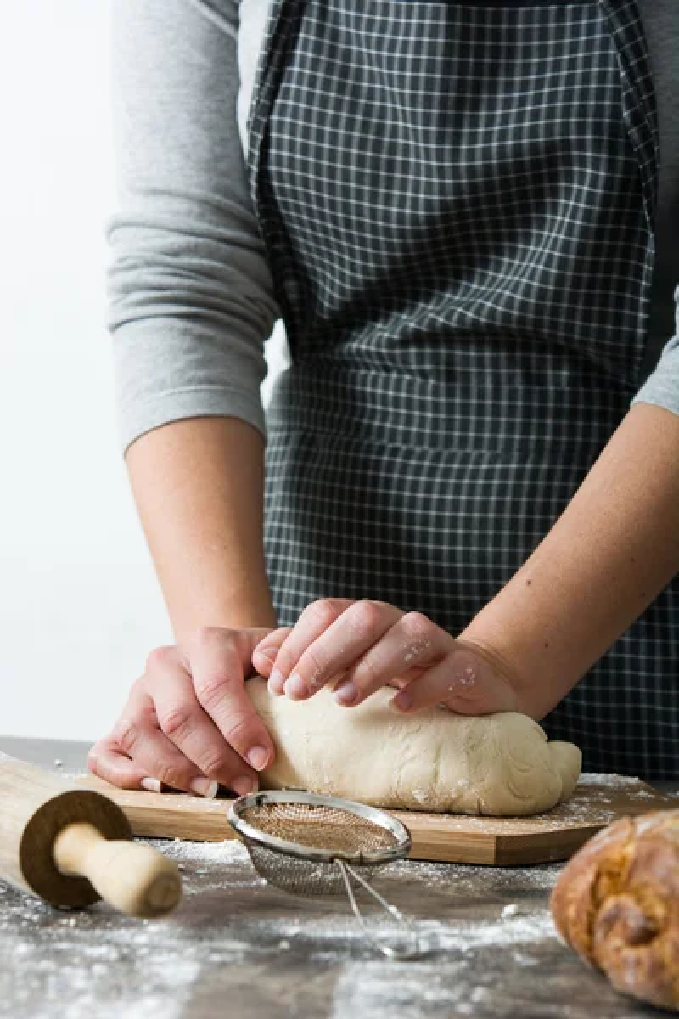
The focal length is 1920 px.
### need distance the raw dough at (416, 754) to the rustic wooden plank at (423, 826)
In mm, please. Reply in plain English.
roughly 84mm

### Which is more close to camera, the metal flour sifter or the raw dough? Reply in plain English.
The metal flour sifter is nearer the lens.

